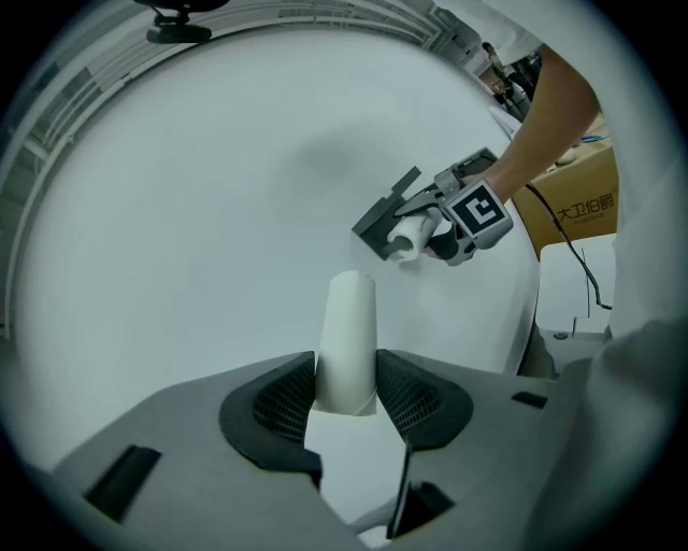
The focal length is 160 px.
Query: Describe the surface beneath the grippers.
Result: It is a smooth, plain white surface, like a tabletop.
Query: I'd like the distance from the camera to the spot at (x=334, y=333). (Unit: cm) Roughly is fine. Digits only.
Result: 10
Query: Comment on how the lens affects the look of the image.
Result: The image has strong fisheye distortion, with dark, rounded corners.
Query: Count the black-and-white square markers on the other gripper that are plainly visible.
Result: There is one black-and-white square marker plainly visible.
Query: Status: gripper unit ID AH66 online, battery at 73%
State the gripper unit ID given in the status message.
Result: AH66
